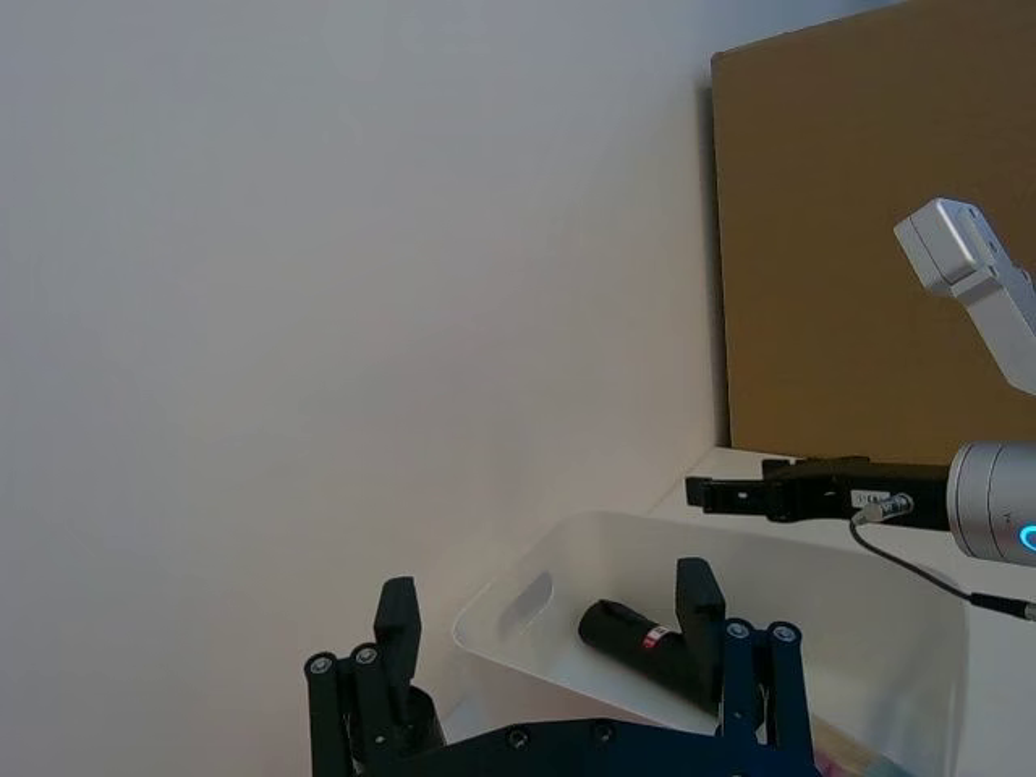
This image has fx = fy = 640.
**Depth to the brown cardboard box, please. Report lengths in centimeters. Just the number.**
71.9

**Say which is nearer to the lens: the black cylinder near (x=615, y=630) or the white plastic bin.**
white plastic bin

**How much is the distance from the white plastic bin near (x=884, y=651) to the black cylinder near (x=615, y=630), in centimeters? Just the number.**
20.2

